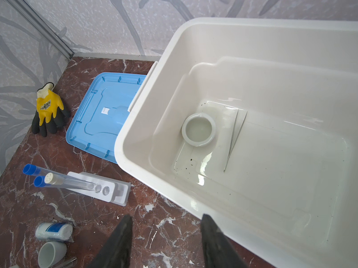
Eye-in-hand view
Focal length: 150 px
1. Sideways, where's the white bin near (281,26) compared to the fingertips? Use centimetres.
Just about 14 centimetres to the right.
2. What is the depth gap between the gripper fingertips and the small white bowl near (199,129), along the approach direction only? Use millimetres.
Approx. 251 millimetres.
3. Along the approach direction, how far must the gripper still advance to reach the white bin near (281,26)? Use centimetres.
Still 15 centimetres.
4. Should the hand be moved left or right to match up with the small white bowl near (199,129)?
Right, I think.
